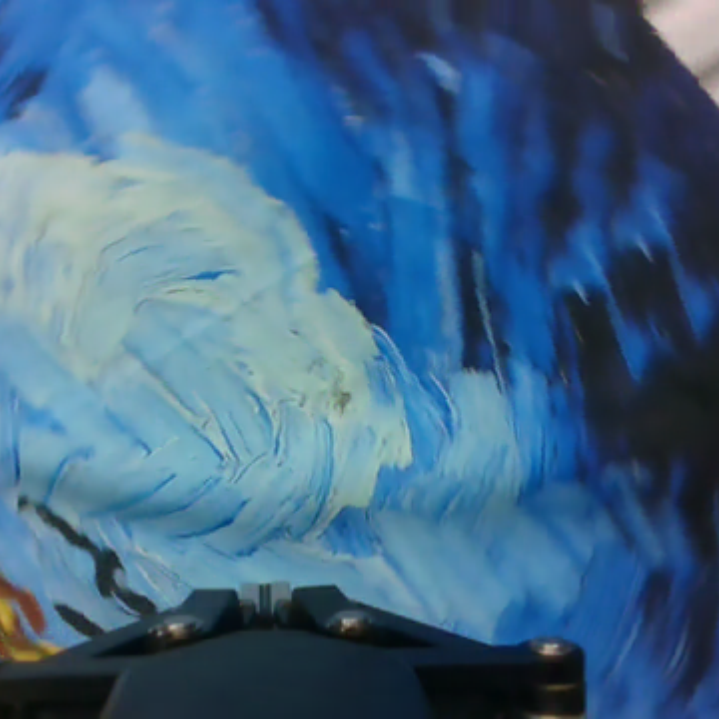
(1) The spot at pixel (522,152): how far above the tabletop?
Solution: roughly 0.0 cm
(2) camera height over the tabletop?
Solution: roughly 41.6 cm
